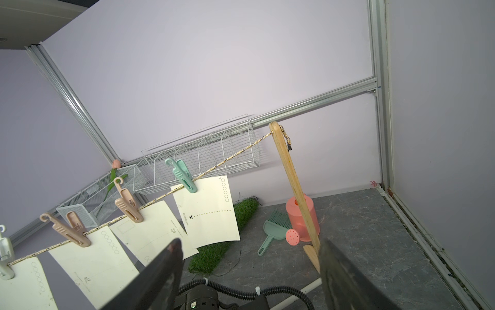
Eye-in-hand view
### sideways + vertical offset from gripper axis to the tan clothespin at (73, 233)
left by 27.0cm / down by 13.5cm

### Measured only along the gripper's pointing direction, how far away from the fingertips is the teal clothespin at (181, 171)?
roughly 17.3cm

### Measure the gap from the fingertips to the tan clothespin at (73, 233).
roughly 32.4cm

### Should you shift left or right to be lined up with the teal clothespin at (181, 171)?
left

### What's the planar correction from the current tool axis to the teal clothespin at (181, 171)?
left by 11.1cm / down by 6.5cm

